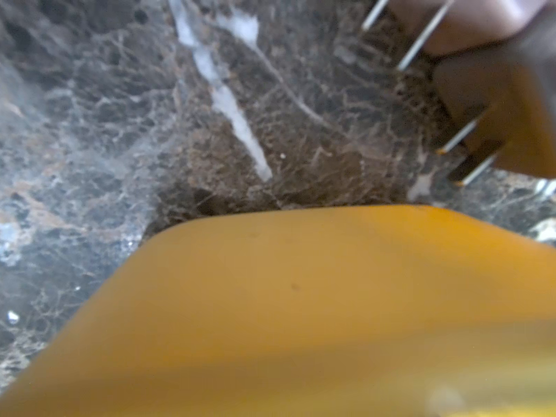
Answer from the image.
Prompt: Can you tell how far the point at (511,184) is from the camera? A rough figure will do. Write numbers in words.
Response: Ten centimetres

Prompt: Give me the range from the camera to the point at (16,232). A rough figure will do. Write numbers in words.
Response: Seven centimetres

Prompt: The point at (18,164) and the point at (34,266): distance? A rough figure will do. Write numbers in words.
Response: Three centimetres

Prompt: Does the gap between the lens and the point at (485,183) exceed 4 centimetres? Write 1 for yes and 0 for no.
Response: 1

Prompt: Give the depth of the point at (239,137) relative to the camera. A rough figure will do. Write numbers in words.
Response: Seven centimetres

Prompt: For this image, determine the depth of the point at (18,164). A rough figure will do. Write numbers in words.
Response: Seven centimetres

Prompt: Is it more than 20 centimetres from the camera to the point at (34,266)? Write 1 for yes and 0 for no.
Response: 0

